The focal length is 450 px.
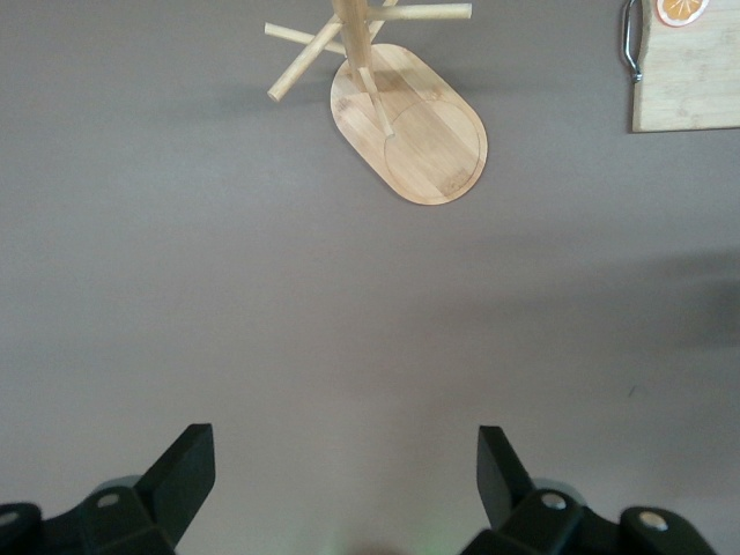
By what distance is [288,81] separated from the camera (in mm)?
313

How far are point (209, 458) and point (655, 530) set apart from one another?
127 mm

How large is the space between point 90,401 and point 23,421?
108mm

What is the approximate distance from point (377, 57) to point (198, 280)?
14.57 inches

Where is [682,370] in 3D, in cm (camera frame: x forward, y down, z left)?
(62.1, 12.3, -43.2)

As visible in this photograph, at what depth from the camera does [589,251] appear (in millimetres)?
591

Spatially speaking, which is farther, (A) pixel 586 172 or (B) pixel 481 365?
(B) pixel 481 365

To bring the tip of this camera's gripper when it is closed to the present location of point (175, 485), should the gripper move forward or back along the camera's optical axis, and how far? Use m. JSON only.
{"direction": "back", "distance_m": 0.041}

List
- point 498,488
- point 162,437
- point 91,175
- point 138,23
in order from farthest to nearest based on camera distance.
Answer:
1. point 162,437
2. point 91,175
3. point 138,23
4. point 498,488

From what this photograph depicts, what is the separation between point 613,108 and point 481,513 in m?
0.59

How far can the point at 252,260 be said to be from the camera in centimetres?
60.2

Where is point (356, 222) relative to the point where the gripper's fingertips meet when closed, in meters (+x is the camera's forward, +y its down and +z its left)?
(0.426, -0.141, 0.012)

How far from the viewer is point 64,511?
0.68 metres

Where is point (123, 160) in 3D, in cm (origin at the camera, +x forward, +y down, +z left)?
(58.0, -16.0, 32.7)

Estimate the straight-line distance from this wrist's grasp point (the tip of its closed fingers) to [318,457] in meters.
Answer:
0.53

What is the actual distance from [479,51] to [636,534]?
57.1 centimetres

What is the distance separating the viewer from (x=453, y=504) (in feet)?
2.19

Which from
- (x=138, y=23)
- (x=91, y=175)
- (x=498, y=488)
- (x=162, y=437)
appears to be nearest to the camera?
(x=498, y=488)

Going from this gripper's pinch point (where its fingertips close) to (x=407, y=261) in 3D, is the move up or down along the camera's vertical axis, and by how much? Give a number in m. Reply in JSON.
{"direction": "up", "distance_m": 0.090}

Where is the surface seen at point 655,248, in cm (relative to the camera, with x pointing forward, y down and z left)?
(58.9, -4.6, -37.3)

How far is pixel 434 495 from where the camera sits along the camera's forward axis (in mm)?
665

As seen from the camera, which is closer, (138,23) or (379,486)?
(138,23)

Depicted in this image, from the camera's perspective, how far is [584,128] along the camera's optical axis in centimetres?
56.2

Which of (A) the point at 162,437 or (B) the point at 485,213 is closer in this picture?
(B) the point at 485,213

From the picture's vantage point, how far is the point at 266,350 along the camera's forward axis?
0.63m

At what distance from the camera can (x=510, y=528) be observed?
94 millimetres

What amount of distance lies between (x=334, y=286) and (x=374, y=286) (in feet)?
0.17
